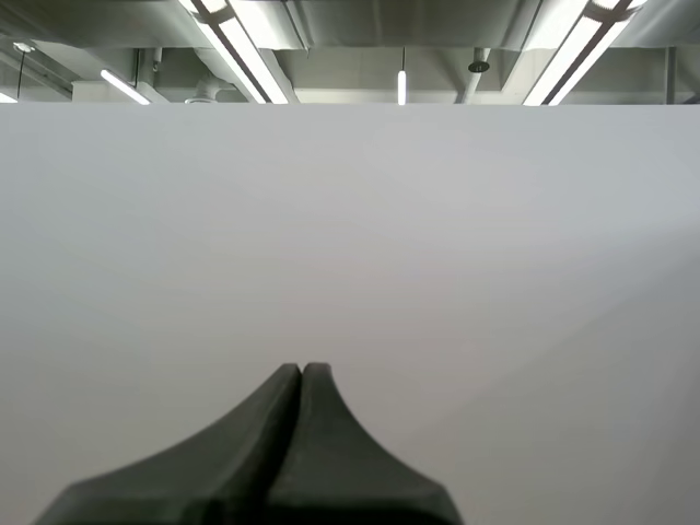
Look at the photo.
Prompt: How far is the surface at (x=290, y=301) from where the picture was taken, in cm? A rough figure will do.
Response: 59 centimetres.

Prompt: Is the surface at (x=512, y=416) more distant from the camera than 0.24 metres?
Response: Yes.

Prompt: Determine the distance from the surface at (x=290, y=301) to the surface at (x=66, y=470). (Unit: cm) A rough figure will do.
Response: 43 centimetres.

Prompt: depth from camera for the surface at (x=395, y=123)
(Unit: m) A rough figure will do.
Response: 0.58 metres.

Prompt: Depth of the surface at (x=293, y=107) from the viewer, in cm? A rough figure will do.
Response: 61 centimetres.

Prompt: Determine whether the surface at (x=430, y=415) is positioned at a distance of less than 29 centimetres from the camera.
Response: No.

